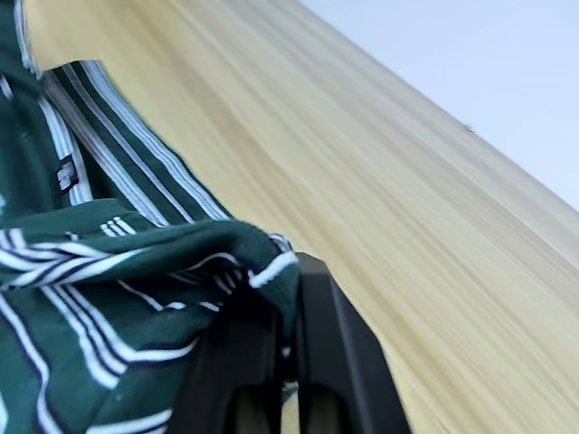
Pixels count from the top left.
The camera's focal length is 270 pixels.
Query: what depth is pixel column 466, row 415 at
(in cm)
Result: 16.8 cm.
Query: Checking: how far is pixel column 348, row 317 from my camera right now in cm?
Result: 6.3 cm.
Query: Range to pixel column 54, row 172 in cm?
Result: 16.3 cm.
